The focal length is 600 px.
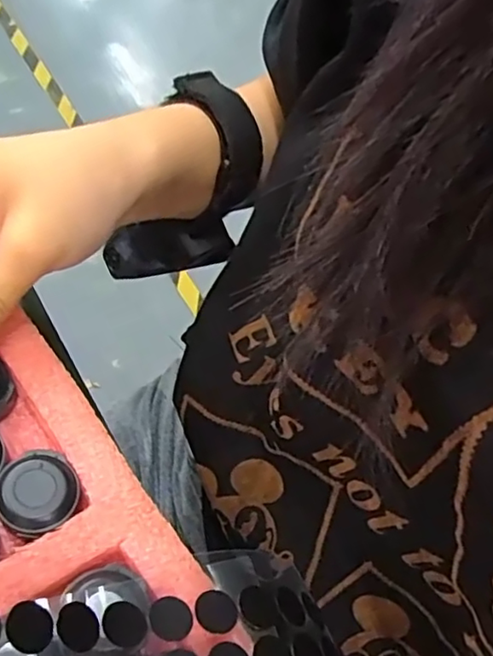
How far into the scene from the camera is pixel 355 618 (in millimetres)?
251

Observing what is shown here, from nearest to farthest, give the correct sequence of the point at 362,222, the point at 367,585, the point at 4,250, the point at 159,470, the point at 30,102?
1. the point at 362,222
2. the point at 4,250
3. the point at 367,585
4. the point at 159,470
5. the point at 30,102

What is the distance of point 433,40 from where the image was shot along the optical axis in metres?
0.149

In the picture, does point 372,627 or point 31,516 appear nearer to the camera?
point 31,516

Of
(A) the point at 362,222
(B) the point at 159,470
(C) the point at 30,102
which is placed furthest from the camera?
(C) the point at 30,102

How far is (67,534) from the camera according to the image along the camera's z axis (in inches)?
7.27

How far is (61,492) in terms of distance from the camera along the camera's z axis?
192mm

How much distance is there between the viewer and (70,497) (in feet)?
0.630

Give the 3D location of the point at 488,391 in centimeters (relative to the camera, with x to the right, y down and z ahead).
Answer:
(5.9, 1.7, 16.0)

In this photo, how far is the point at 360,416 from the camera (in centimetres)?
21.5

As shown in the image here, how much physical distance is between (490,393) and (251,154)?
165mm

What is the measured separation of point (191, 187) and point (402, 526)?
16.3 centimetres

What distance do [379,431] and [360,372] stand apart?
24mm

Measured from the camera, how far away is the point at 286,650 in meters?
0.180

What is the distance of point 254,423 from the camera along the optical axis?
25.8 cm

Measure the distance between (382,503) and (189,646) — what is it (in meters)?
0.092

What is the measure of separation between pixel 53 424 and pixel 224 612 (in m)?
0.089

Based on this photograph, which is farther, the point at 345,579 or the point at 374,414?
the point at 345,579

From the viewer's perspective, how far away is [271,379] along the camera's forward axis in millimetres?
249

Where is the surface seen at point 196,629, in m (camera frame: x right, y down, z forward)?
(-0.015, 0.091, 0.168)

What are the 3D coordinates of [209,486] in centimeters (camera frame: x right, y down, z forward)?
(-1.8, 7.5, 27.3)

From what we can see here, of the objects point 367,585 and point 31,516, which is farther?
point 367,585

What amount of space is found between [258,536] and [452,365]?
13.9 cm
